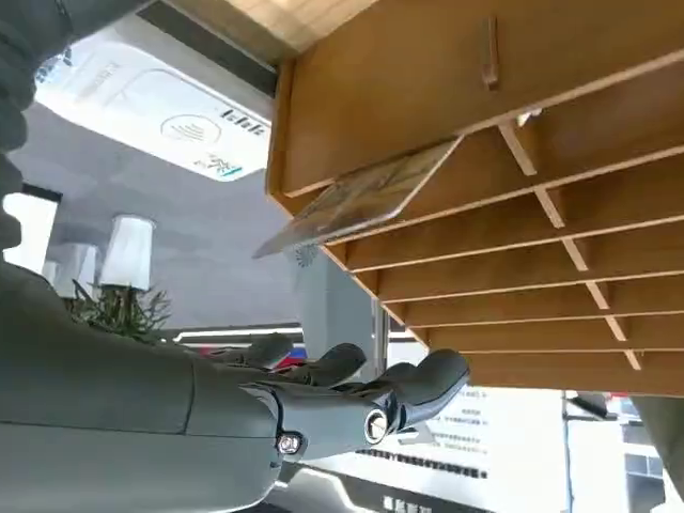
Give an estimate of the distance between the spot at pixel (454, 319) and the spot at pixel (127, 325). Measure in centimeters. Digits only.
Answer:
268.6
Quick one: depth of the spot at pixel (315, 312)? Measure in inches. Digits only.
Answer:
53.3
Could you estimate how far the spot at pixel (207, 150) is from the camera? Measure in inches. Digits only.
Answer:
9.7
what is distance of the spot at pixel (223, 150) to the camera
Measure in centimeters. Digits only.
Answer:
24.4
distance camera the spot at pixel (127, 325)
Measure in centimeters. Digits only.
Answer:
257.5
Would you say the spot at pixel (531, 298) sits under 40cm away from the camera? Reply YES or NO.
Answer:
YES
